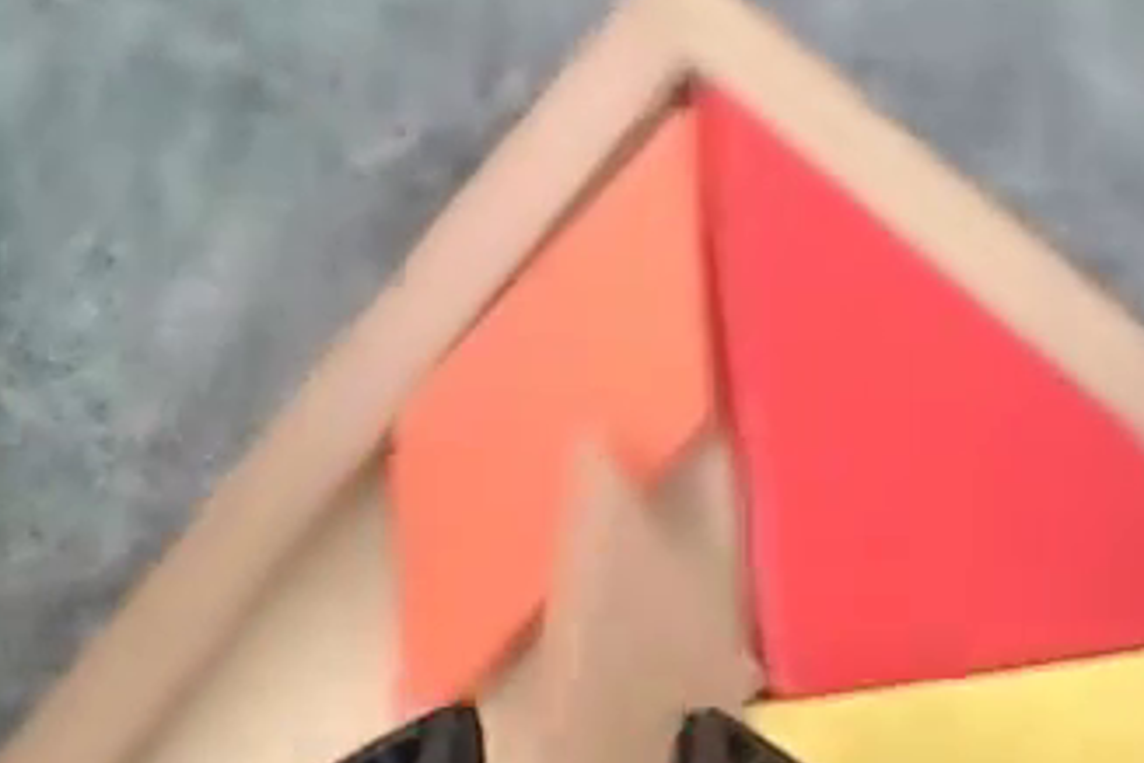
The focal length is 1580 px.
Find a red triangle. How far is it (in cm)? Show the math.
Location: (960, 519)
Edges: (767, 671), (1033, 350)
Span in the image = √((1033 - 767)² + (671 - 350)²) = 417 px
Physical span ≈ 4.8 cm
Distance from the camera = focal length · physical span / span in the image = 1580 · 4.8 / 417 = 18.2 cm
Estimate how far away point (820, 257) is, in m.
0.179
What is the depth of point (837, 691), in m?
0.176
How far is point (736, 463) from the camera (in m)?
0.179
